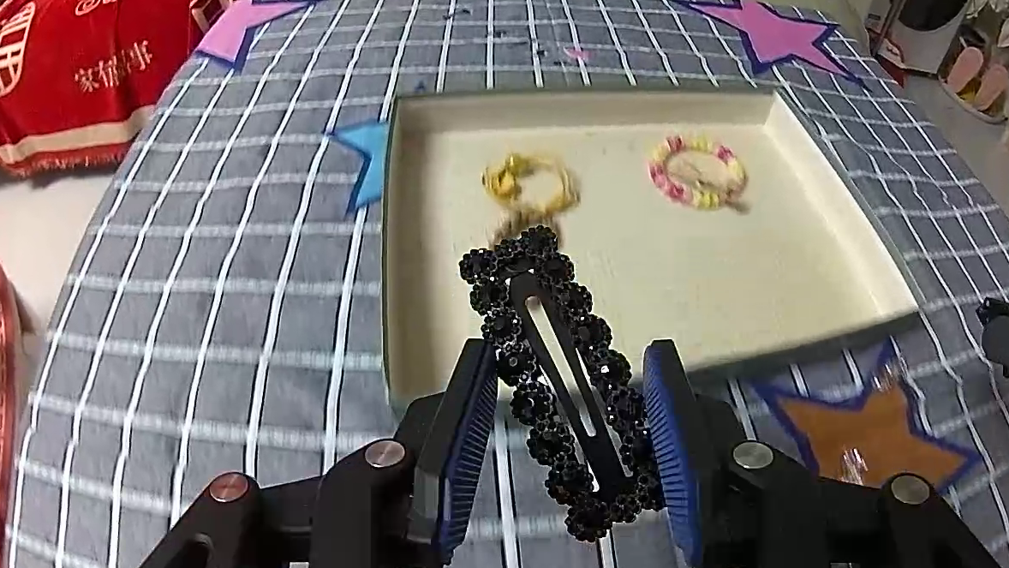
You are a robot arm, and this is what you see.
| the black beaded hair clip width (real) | 0.029 meters. |
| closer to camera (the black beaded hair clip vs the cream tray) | The black beaded hair clip. |
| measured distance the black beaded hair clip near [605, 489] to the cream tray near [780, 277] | 0.229 meters. |
